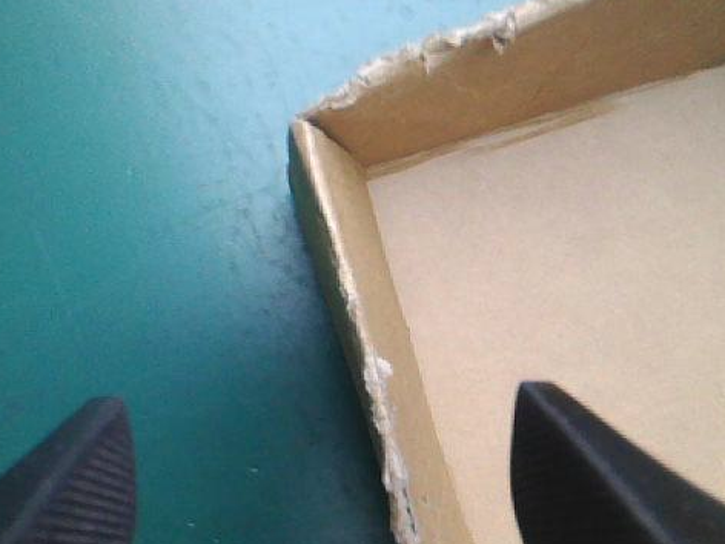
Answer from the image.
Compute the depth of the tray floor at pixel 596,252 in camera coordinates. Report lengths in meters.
0.277 meters

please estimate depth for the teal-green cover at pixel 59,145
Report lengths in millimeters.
273 millimeters

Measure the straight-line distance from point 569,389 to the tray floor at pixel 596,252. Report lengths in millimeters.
49 millimeters

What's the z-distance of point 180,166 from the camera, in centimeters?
27.7 centimeters

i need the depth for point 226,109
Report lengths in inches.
11.0 inches

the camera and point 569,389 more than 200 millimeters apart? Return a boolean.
true

